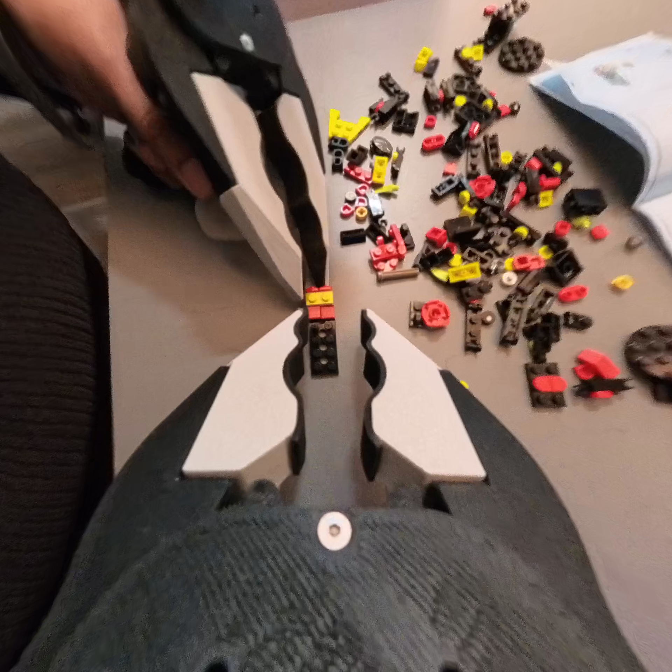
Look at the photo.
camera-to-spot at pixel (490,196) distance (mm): 183
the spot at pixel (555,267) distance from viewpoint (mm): 162
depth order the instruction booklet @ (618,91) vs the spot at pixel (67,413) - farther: instruction booklet @ (618,91)
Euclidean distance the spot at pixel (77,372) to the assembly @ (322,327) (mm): 136
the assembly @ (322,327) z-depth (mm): 168
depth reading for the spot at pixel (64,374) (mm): 149
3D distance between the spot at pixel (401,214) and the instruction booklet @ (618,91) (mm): 155
